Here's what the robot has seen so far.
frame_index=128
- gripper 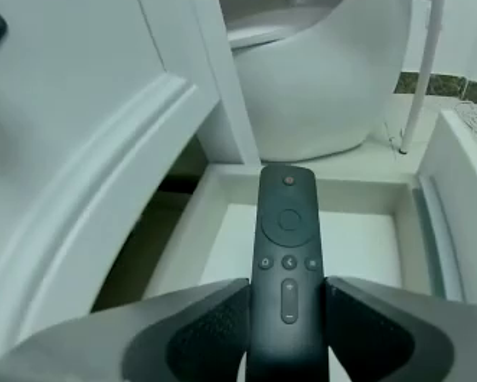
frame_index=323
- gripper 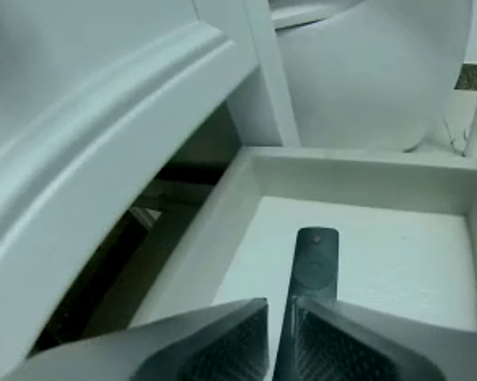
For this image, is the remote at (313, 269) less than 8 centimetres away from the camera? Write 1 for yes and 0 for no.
0
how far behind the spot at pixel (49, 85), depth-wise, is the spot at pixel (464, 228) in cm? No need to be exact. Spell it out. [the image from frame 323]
eight centimetres
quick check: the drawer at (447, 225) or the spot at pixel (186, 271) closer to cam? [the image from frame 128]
the drawer at (447, 225)
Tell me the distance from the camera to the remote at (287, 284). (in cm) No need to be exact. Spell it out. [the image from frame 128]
eleven centimetres
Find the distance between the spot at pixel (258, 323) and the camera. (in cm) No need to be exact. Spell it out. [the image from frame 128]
eleven centimetres
